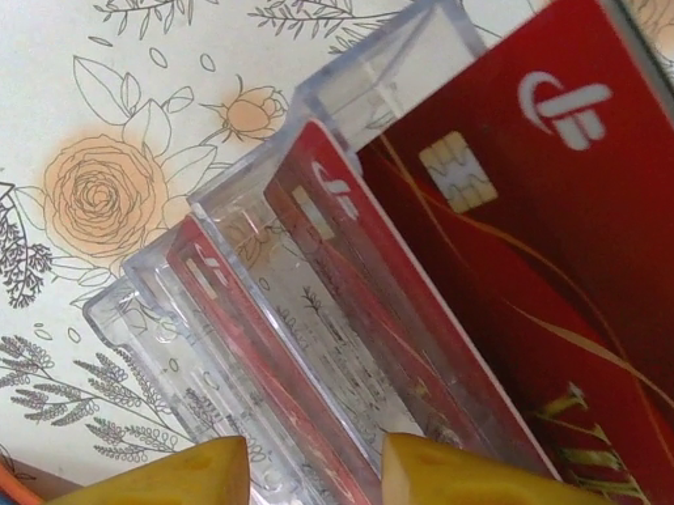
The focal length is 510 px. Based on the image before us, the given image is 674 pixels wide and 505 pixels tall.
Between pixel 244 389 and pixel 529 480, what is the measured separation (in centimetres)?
11.3

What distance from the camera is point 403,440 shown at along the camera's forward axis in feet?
0.28

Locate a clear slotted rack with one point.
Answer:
(268, 305)

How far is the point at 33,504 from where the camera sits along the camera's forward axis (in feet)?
0.51

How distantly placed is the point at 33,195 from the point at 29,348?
51 millimetres

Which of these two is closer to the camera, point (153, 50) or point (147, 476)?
point (147, 476)

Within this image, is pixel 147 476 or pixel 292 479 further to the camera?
pixel 292 479

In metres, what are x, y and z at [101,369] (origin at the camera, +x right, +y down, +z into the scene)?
(-0.079, 0.039, 0.165)

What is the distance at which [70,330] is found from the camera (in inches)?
6.44

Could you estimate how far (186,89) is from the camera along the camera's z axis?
0.16 metres

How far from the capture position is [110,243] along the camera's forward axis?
16.2 centimetres

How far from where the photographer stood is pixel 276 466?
0.17 metres

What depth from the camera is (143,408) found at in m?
0.17

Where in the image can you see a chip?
[458, 172]

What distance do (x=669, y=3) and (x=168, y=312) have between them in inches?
7.33

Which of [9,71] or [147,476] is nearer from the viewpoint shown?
[147,476]

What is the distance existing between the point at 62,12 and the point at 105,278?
0.09 m

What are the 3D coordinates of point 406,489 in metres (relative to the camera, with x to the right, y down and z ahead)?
(0.010, 0.034, 0.073)

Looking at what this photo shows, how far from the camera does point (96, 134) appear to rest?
0.523 feet
